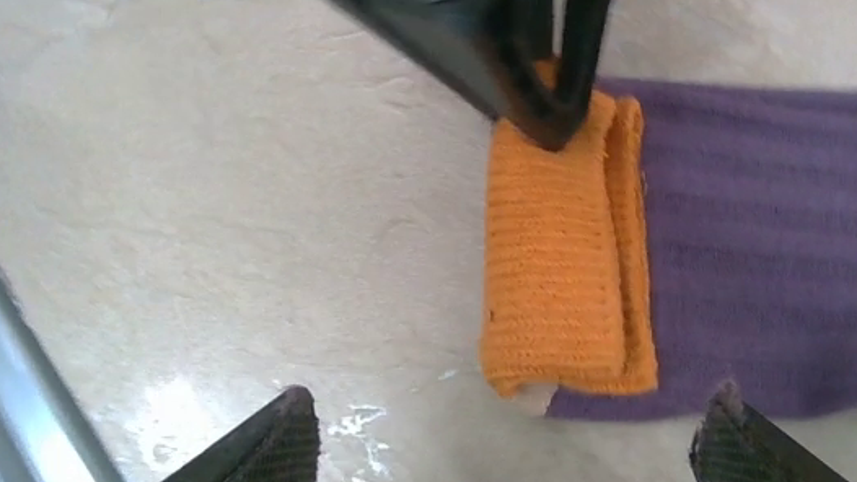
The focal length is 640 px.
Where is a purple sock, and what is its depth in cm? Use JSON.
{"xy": [830, 269], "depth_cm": 17.4}
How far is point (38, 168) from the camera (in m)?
0.181
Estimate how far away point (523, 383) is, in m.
0.160
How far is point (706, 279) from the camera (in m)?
0.172
